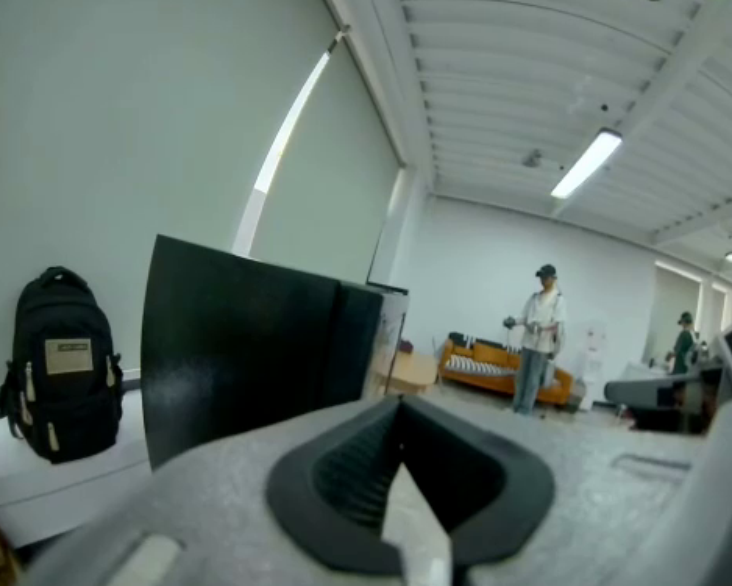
> Can you estimate how far the surface at x=561, y=153 is from the surface at x=364, y=161? Answer in metres.
2.23m
> Can you estimate how far the surface at x=383, y=97 is from the surface at x=550, y=214? Answer in metres.
3.06m
> Can you estimate how far the surface at x=386, y=174 is from the surface at x=528, y=211? Answer in metres.
2.39m
> distance from camera to the surface at x=528, y=211? Answer in metres.
3.05m
> depth of the surface at x=517, y=110
Answer in metres.
1.61m
